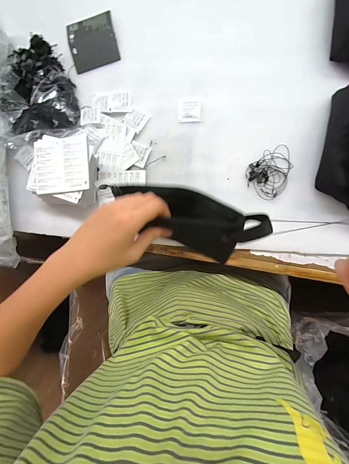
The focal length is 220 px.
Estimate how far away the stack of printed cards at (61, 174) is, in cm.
40.2
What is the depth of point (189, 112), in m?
0.396
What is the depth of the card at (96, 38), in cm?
41.8
